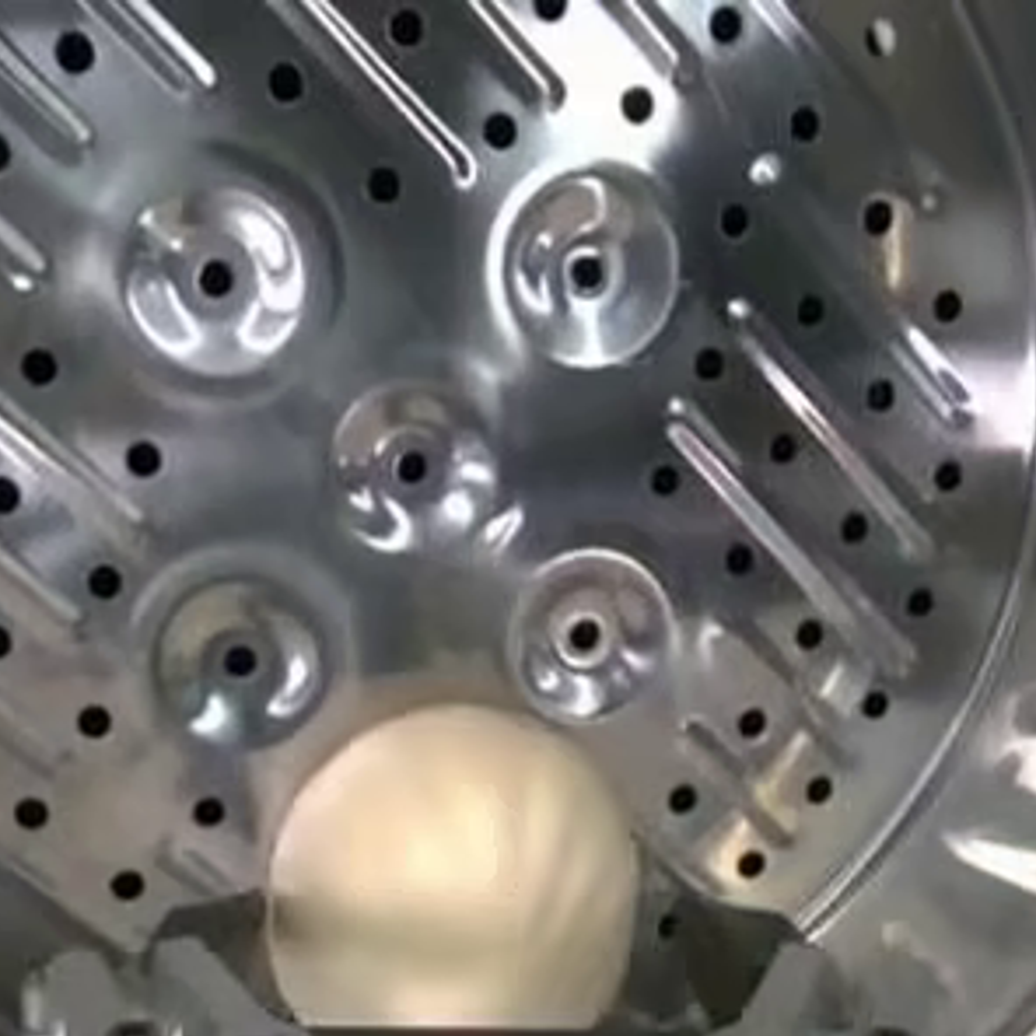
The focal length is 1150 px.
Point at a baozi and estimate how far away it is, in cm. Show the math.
Location: (446, 876)
Edge pixels: (272, 864), (639, 870)
Size in the image = √((639 − 272)² + (870 − 864)²) = 367 px
Physical size ≈ 7.7 cm
Distance from the camera = focal length × physical size ÷ size in the image = 1150 × 7.7 ÷ 367 = 24.1 cm
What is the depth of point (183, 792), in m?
0.229
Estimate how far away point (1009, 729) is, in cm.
24.5
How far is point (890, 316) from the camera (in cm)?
23.5
